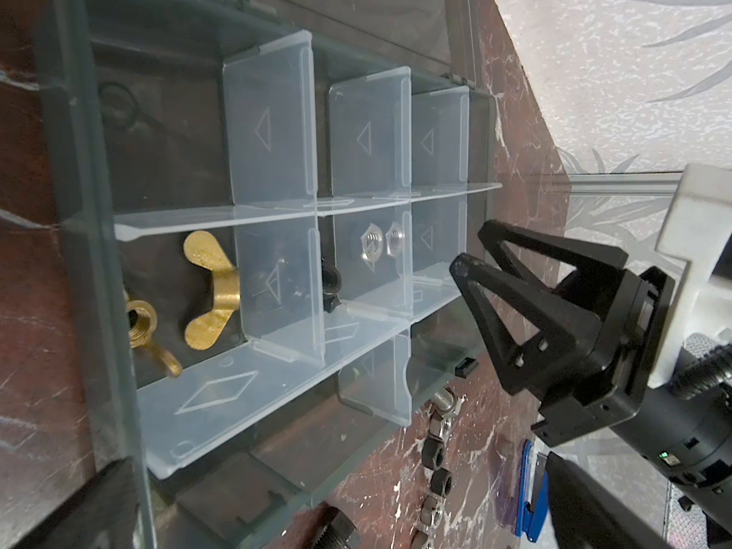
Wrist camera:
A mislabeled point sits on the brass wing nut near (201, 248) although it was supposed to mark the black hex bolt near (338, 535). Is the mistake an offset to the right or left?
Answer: left
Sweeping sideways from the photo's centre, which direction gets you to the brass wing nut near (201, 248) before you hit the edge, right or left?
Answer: left
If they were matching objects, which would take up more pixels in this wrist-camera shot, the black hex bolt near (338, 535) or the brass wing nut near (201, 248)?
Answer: the brass wing nut
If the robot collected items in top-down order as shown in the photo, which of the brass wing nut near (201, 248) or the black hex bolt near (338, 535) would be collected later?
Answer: the black hex bolt
